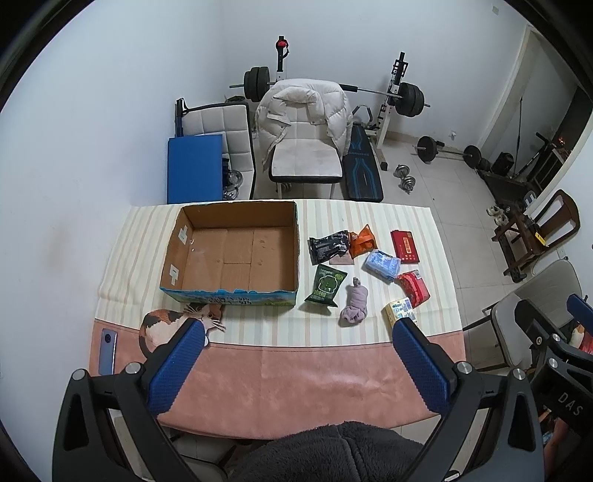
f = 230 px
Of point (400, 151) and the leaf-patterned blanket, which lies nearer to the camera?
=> leaf-patterned blanket not found
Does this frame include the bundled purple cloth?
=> yes
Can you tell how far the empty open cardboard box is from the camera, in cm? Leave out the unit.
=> 61.6
